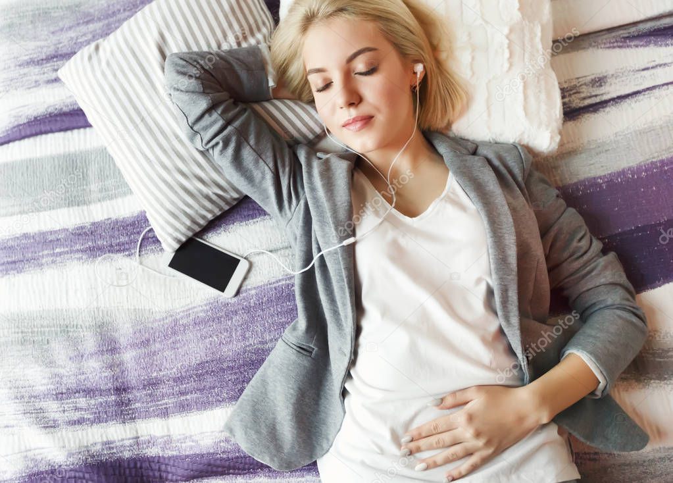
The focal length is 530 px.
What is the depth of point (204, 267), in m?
1.308
